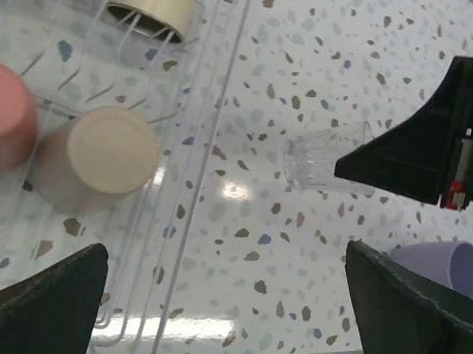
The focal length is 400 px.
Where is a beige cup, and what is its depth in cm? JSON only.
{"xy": [104, 155], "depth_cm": 26.3}
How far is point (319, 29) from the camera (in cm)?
57.0
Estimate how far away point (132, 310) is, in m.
0.407
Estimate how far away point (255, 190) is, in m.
0.493
